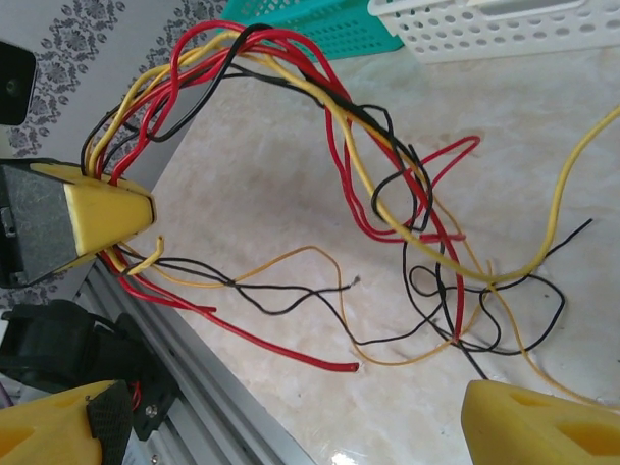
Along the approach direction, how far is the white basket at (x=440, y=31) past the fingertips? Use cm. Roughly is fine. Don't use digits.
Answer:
Thirty-one centimetres.
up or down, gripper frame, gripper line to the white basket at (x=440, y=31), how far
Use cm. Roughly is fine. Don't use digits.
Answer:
Up: nine centimetres.
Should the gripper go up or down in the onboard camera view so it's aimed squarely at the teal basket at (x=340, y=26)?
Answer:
Up.
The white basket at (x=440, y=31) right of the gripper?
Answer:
Yes.
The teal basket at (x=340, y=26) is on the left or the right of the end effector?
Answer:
Right.
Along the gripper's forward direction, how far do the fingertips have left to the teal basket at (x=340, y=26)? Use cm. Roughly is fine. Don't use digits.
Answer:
Thirty-nine centimetres.
